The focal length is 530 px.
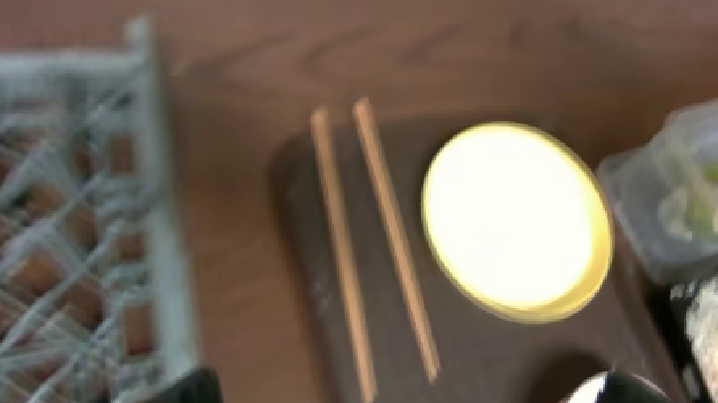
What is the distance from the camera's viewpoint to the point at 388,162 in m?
0.471

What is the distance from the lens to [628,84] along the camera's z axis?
1.941ft

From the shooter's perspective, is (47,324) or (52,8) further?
(52,8)

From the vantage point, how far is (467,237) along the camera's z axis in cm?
45.5

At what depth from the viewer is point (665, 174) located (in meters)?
0.450

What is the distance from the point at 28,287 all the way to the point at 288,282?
16.8cm

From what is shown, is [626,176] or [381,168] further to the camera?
[626,176]

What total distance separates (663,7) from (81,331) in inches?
29.79

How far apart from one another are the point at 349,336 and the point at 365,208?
0.108 metres

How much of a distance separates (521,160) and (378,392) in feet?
0.838

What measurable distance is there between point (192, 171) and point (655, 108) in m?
0.512

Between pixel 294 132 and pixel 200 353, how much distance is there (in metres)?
0.197

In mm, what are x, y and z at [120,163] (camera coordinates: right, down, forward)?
(-176, -28, 409)

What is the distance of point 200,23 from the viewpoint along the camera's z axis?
49.2 centimetres

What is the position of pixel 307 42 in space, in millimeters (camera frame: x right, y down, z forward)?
(-48, -151, 510)

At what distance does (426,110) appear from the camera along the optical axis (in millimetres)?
509

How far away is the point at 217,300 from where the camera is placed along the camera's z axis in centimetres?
39.3

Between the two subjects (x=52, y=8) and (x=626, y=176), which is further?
(x=626, y=176)

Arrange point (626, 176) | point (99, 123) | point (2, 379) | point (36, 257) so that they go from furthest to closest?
point (626, 176)
point (99, 123)
point (36, 257)
point (2, 379)

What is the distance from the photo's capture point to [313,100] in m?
0.485

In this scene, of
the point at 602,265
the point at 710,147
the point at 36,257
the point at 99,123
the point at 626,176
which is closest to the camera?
the point at 36,257

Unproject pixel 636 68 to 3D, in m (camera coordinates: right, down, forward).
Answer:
(0.338, -0.163, 0.608)

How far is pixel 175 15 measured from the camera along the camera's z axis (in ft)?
1.605
